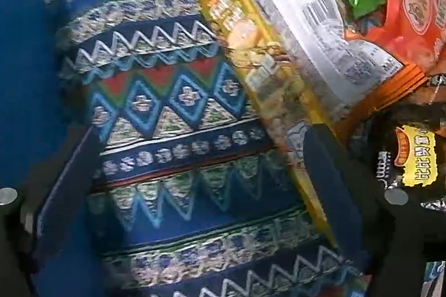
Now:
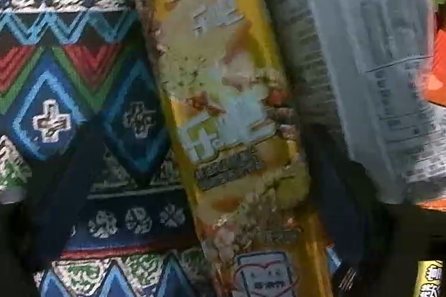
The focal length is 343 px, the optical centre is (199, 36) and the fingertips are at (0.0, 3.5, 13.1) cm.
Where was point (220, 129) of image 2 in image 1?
[261, 73]
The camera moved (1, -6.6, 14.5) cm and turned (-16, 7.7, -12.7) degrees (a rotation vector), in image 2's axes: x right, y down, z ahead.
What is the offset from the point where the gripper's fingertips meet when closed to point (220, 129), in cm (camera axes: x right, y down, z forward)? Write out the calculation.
Match in image 1: (261, 73)
Lens distortion: small
Corrected for the turn = (261, 73) rotated by (16, -7.7, 12.7) degrees = (216, -15)
Shift in y = -15 − 129 = -144 px
Pixels from centre = -15 − 36 = -51 px
Depth = (focal length × move down − pixels from centre × move ahead) / shift = (343 × (-6.6) − (-51) × 14.5) / (-144) = (-2263.8 − (-739.5)) / (-144) = -1524.3 / (-144) = 10.6 cm
Right of the camera = (x − centre x) × depth / focal length = (220 − 199) × 10.6 / 343 = 0.6 cm
Down from the camera = (y − centre y) × depth / focal length = (129 − 36) × 10.6 / 343 = 2.9 cm
Offset = (right, down, depth) − fingertips = (0.6, 2.9, 10.6) − (0.0, 3.5, 13.1) = (0.6, -0.6, -2.5) cm
Between the fingers? maybe
